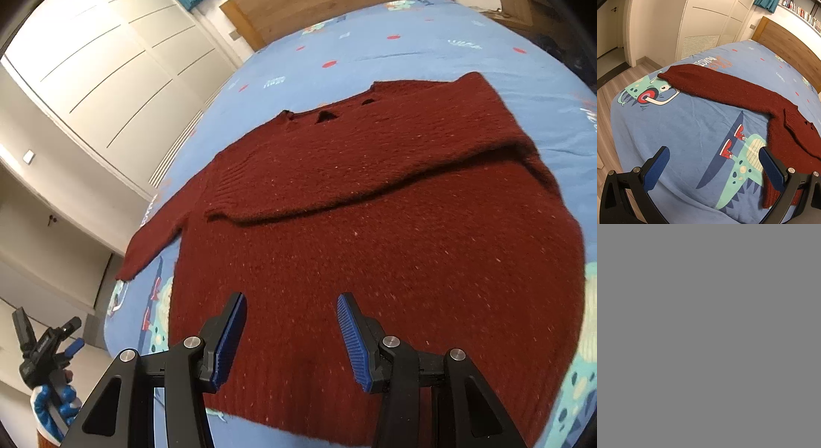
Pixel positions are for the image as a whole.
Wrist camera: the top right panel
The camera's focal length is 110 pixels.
Query: Which of the wooden headboard at pixel 790,50 and the blue bed cover at pixel 685,124 is at the front, depth-wise?
Result: The blue bed cover.
Query: I want the one farther from the camera, the surface at 725,135 or the surface at 786,116.
Result: The surface at 786,116.
Query: What's the distance from my viewpoint to the surface at 706,184? A rough figure will do.
Result: 17 cm.
Query: Figure out whether the surface at 708,100 or the surface at 710,188 is nearer the camera.
Result: The surface at 710,188.
Query: How far from the camera would you say the surface at 694,98 is? A rough figure will do.
Result: 29 cm.
Query: Less than 9.3 cm between the lens and the surface at 708,171?
Result: No.
Query: need distance the blue bed cover at pixel 685,124 to the wooden headboard at pixel 790,50
A rough figure will do.
Result: 181 cm.
